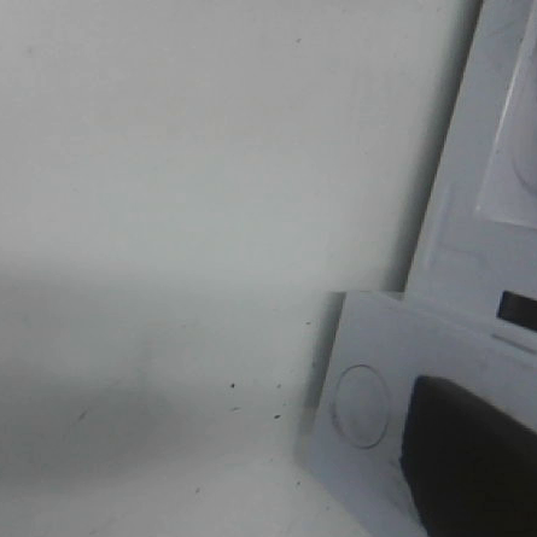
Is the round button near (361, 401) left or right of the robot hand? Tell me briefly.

Looks like right.

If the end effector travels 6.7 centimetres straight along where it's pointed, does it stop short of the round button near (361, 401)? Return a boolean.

True

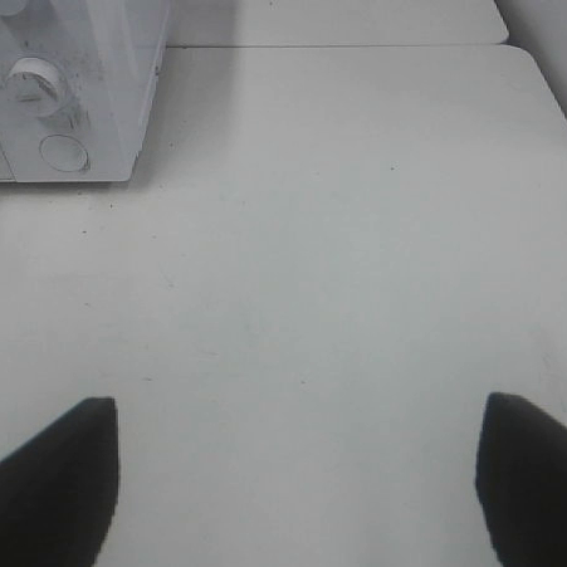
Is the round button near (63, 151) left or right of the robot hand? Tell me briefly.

Looks like left.

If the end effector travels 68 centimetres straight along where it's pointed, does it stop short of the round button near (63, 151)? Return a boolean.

False

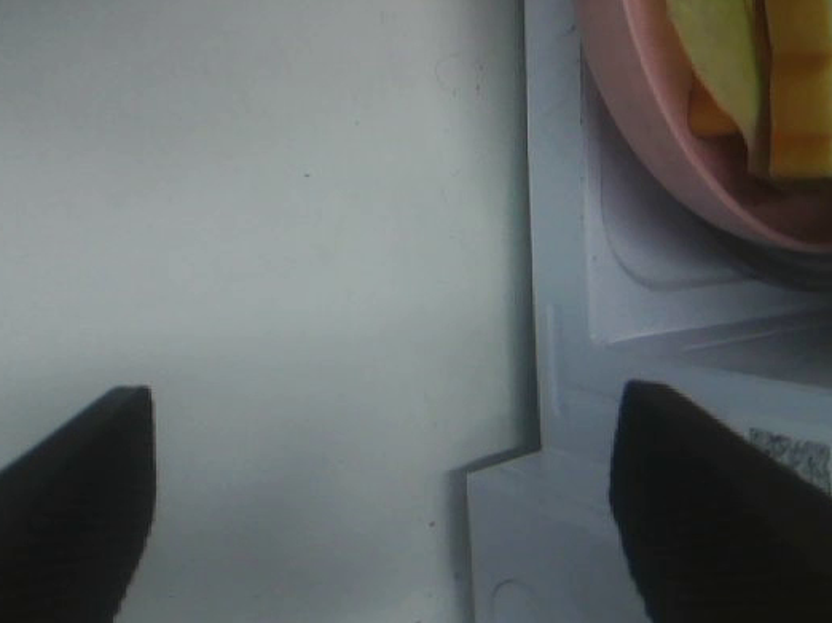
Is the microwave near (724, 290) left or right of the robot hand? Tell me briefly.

Looks like right.

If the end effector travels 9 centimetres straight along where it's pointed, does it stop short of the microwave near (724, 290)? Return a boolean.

True

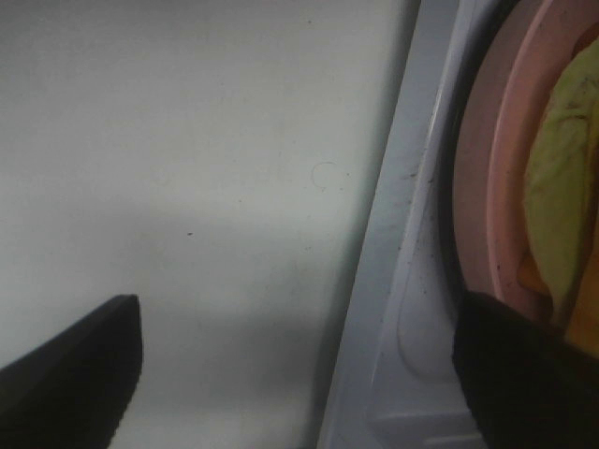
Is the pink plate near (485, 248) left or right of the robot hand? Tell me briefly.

Looks like right.

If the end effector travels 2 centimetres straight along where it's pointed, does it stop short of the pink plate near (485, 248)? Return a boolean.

True

